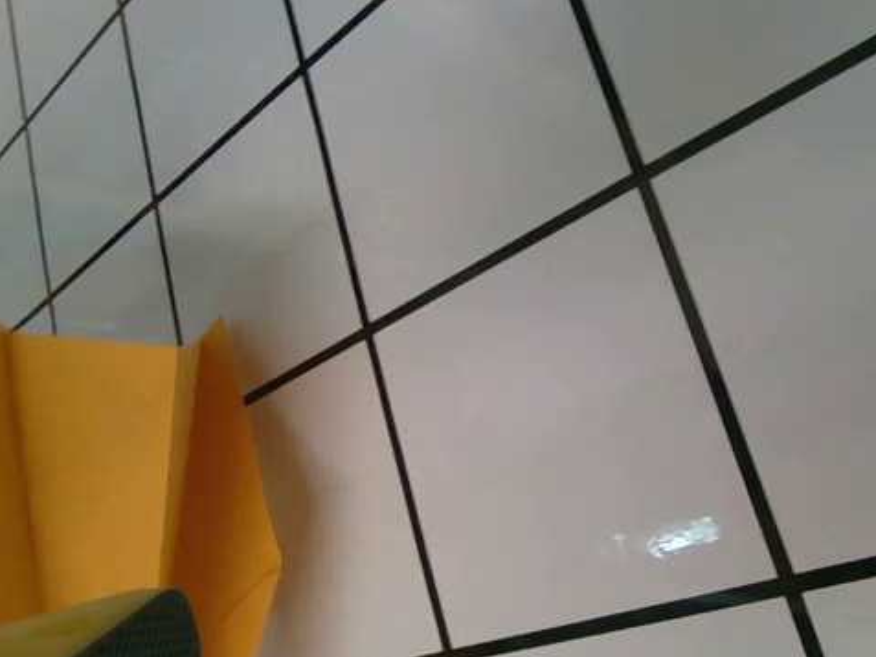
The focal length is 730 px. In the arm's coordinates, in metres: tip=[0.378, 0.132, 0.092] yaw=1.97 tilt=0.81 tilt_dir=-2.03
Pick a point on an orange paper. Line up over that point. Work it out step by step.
Orange paper: at (100, 476)
Where the gripper would land: (749, 543)
Offset right in the picture ≈ -0.166 m
Offset up in the picture ≈ 0.015 m
Picture right, in the arm's axes = (cos(yaw), sin(yaw)) = (cos(1.97), sin(1.97)) = (-0.389, 0.921)
Picture up, in the arm's axes = (-sin(yaw), cos(yaw)) = (-0.921, -0.389)
Move = offset right · picture right + offset up · picture up = -0.166 · (-0.389, 0.921) + 0.015 · (-0.921, -0.389) = (0.051, -0.159) m
Goal = tip + move = (0.378, 0.132) + (0.051, -0.159) = (0.429, -0.027) m
Distance to move = √(0.051² + (-0.159)²) = 0.167 m
Lined up already (within 0.02 m)? 0.167 ≥ 0.02, so no
